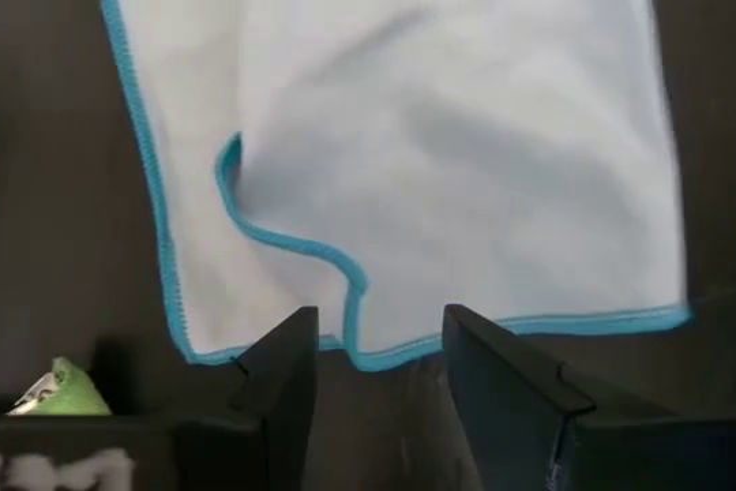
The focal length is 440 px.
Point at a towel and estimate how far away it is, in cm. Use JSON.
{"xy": [442, 172], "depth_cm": 15.3}
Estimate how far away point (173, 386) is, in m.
0.186
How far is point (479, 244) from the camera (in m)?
0.154
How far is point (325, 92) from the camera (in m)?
0.156
